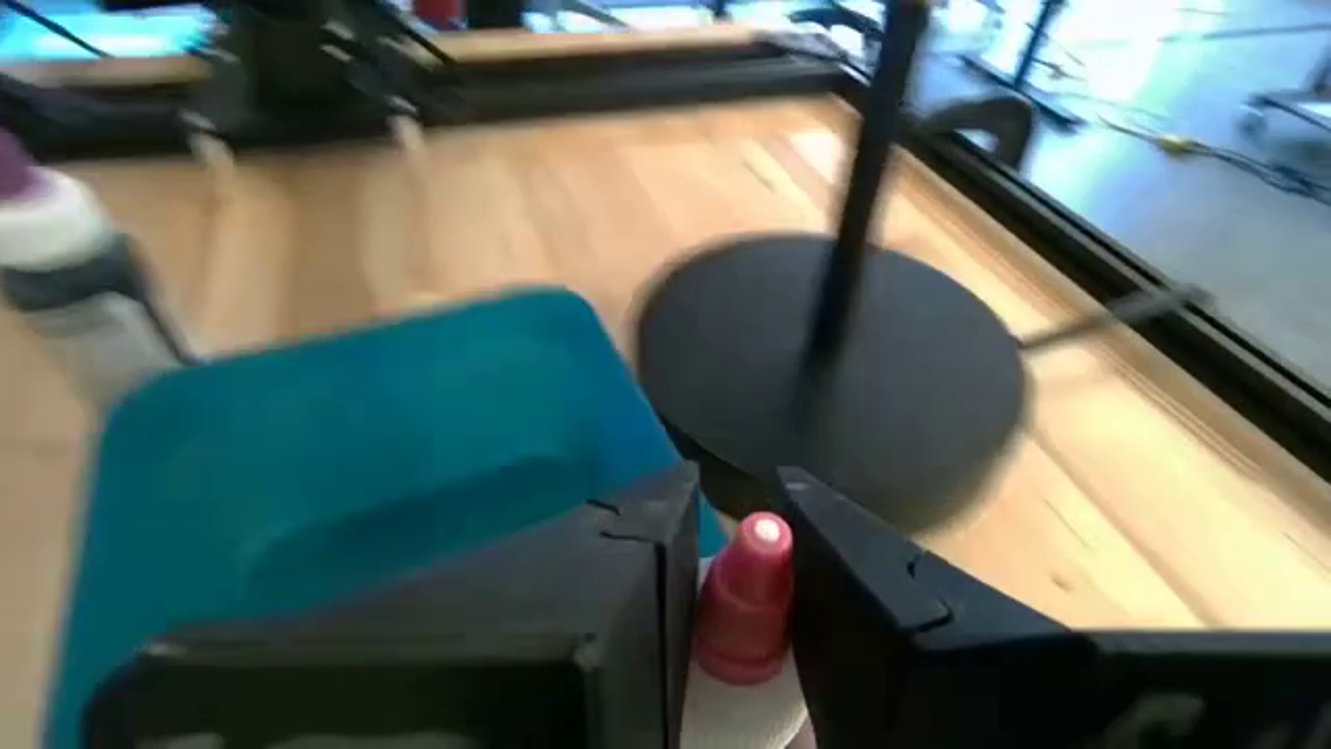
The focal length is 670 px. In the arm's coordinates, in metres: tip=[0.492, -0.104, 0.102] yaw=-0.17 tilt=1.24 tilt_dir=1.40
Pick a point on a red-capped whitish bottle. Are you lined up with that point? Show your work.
Red-capped whitish bottle: pixel (747, 606)
Spot straight below the gripper: below the image
Offset right in the image ≈ -0.002 m
Offset up in the image ≈ -0.026 m (measured in the arm's xy plane; from this camera angle, the point appears above the landing spot)
Image right, in the arm's axes = (cos(yaw), sin(yaw)) = (cos(-0.17), sin(-0.17)) = (0.986, -0.169)
Image up, in the arm's axes = (-sin(yaw), cos(yaw)) = (0.169, 0.986)
Move = offset right × image right + offset up × image up = -0.002 × (0.986, -0.169) + (-0.026) × (0.169, 0.986) = (-0.006, -0.025) m
Target = tip + move = (0.492, -0.104) + (-0.006, -0.025) = (0.486, -0.129) m
Distance to move = √((-0.006)² + (-0.025)²) = 0.026 m
Lined up (within 0.02 m)? 0.026 ≥ 0.02, so no
